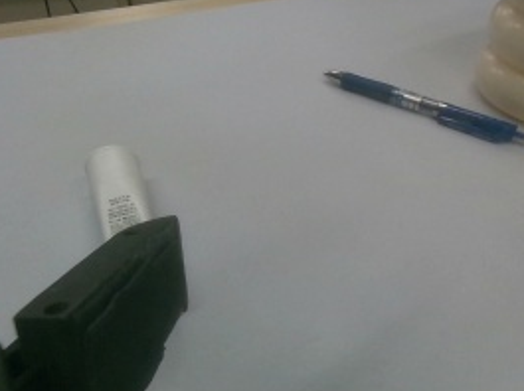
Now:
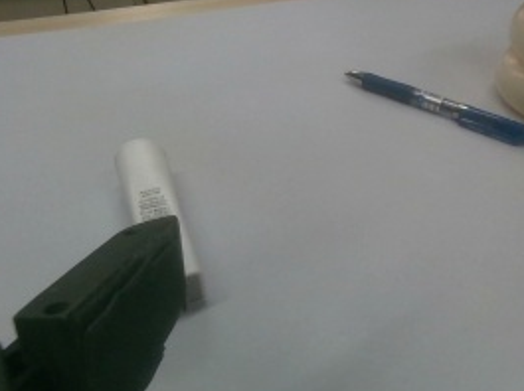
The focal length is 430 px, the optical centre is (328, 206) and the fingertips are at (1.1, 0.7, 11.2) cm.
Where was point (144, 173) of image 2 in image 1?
[114, 180]
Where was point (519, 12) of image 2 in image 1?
[496, 9]
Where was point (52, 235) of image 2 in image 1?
[21, 245]
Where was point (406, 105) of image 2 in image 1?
[385, 104]
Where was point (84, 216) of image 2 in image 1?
[54, 224]
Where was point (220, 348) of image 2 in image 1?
[209, 351]
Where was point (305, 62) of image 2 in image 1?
[285, 62]
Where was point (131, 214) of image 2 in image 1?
[100, 222]
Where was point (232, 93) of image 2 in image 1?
[210, 96]
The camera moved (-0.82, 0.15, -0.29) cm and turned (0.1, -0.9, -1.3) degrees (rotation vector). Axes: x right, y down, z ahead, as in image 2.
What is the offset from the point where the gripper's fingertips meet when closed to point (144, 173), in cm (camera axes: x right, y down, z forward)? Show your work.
Same point in image 1: (114, 180)
Lens distortion: small
Corrected for the turn = (114, 180) rotated by (-0.1, 0.9, 1.3) degrees = (123, 176)
Shift in x = 123 − 144 = -21 px
Pixels from centre = 123 − 328 = -205 px
Depth = (focal length × move right − pixels from centre × move ahead) / shift = (430 × (-0.82) − (-205) × (-0.29)) / (-21) = (-352.6 − 59.45) / (-21) = -412.05 / (-21) = 19.6 cm
Right of the camera = (x − centre x) × depth / focal length = (144 − 328) × 19.6 / 430 = -8.4 cm
Down from the camera = (y − centre y) × depth / focal length = (173 − 206) × 19.6 / 430 = -1.5 cm
From the fingertips = (right, down, depth) − fingertips = (-8.4, -1.5, 19.6) − (1.1, 0.7, 11.2) = (-9.5, -2.2, 8.4) cm
Would closing now pinch that exact spot? no
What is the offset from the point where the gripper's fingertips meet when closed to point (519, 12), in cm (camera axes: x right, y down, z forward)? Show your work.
Same point in image 1: (496, 9)
Lens distortion: small
Corrected for the turn = (496, 9) rotated by (-0.1, 0.9, 1.3) degrees = (508, 13)
Shift in x = 508 − 519 = -11 px
Pixels from centre = 508 − 328 = 180 px
Depth = (focal length × move right − pixels from centre × move ahead) / shift = (430 × (-0.82) − 180 × (-0.29)) / (-11) = (-352.6 − (-52.2)) / (-11) = -300.4 / (-11) = 27.3 cm
Right of the camera ≈ 12.3 cm
Down from the camera ≈ -12.5 cm
From the fingertips = (right, down, depth) − fingertips = (12.3, -12.5, 27.3) − (1.1, 0.7, 11.2) = (11.2, -13.2, 16.1) cm
Would closing now pinch that exact spot? no
